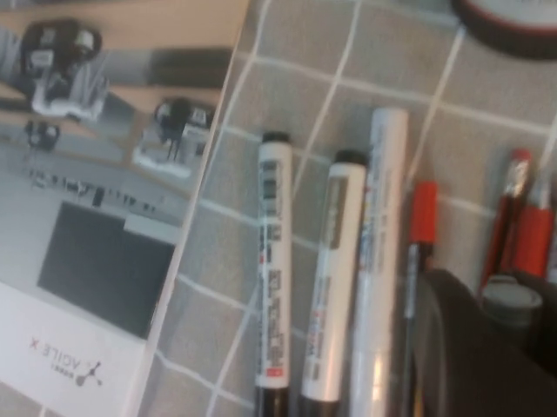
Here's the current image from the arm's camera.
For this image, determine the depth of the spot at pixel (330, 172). Around 227 mm.
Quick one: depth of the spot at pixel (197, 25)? 274 mm.
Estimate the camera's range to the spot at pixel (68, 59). Looks like 306 mm.
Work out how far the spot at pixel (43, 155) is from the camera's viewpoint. Looks like 302 mm.
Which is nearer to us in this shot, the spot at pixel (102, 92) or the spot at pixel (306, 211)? I'd say the spot at pixel (306, 211).
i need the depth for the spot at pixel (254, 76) About 259 mm from the camera.
